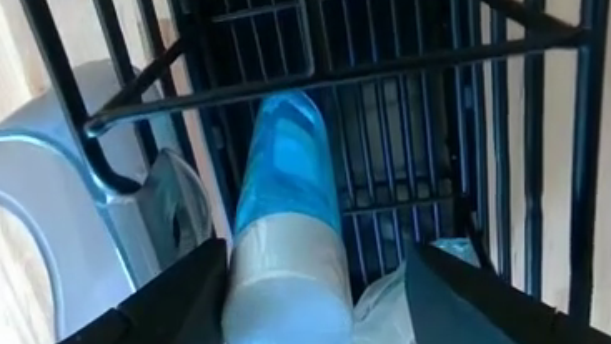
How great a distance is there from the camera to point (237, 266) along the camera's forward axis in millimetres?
91

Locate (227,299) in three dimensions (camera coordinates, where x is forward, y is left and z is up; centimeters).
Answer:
(8.8, 1.3, -2.1)

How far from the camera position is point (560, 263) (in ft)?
0.639

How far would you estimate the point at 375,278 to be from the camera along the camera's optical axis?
0.631 feet

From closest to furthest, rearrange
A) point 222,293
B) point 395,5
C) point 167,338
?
point 167,338, point 222,293, point 395,5

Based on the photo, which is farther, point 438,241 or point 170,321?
point 438,241

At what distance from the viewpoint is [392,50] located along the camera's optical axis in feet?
0.523

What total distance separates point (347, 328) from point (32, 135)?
59mm

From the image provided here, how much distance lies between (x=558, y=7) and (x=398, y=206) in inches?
2.94

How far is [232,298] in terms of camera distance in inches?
3.40

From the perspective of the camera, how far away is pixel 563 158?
178 mm

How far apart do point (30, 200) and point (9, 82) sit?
10.9 cm

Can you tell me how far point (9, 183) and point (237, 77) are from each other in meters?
0.092

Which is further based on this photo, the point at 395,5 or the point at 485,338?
the point at 395,5

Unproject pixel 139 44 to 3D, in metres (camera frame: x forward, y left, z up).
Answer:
(0.167, 0.053, 0.040)

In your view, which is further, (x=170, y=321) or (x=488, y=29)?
(x=488, y=29)

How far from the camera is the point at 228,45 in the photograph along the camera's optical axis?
0.161 meters

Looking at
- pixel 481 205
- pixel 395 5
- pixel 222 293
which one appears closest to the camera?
pixel 222 293

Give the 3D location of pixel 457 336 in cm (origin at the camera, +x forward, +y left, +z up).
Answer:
(8.5, -2.3, -2.6)

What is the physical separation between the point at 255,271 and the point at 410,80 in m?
0.097

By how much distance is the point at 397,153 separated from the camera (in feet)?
0.570

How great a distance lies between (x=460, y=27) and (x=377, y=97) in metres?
0.030

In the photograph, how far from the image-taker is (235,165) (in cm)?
17.8
